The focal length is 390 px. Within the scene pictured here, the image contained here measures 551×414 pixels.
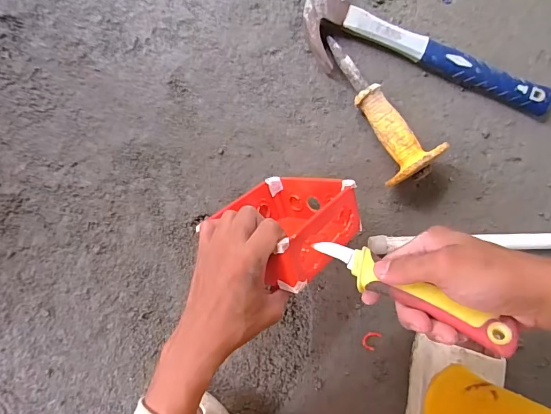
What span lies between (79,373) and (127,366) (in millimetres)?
55

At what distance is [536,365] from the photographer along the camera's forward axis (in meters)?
0.519

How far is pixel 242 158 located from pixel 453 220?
0.964 ft

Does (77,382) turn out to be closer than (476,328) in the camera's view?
No

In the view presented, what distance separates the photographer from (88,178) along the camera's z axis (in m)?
0.485

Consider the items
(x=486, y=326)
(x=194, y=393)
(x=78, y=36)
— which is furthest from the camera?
(x=78, y=36)

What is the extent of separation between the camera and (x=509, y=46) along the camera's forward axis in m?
0.504

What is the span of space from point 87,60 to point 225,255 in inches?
12.28

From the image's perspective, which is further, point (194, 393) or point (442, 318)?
point (194, 393)

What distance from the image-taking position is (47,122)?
485 millimetres

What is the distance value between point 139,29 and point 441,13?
378 millimetres

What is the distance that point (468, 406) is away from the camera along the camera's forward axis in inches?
12.64

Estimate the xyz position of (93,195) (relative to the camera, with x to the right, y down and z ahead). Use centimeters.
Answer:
(-21.6, -1.3, 48.5)

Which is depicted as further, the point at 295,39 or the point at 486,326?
the point at 295,39

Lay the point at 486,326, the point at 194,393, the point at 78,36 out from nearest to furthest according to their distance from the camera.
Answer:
1. the point at 486,326
2. the point at 194,393
3. the point at 78,36

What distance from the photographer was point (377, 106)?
460mm

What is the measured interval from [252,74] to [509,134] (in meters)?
0.350

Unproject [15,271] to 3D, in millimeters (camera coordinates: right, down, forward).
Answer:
(-302, 77, 478)

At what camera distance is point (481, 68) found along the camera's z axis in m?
0.475

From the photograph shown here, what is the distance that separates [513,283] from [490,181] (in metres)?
0.327

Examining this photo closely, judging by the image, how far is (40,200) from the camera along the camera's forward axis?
477 millimetres

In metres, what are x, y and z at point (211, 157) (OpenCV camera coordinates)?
(-0.078, -0.061, 0.493)

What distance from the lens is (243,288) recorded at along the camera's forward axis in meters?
0.322
